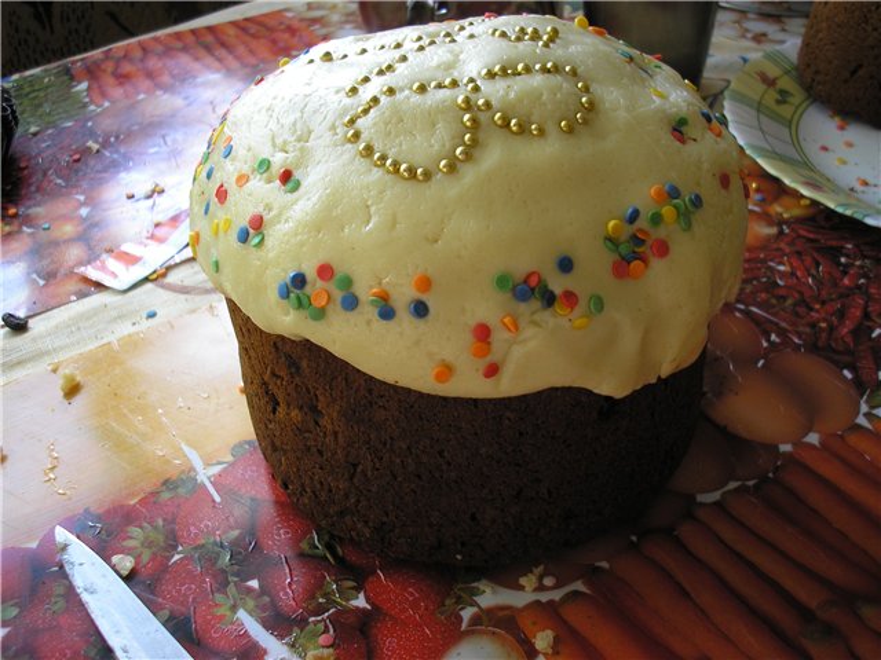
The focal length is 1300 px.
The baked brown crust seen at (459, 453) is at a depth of 0.378m.
